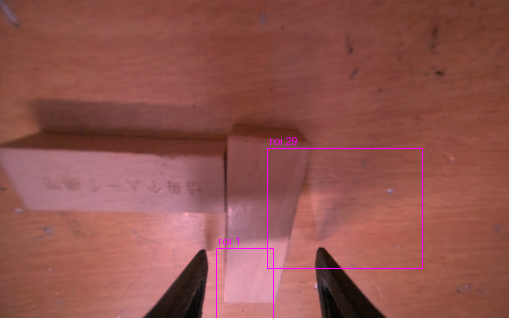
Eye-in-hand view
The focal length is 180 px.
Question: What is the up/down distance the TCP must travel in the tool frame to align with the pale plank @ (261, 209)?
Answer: Roughly 3.9cm up.

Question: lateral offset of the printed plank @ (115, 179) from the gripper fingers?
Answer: Approximately 5.1cm to the left.

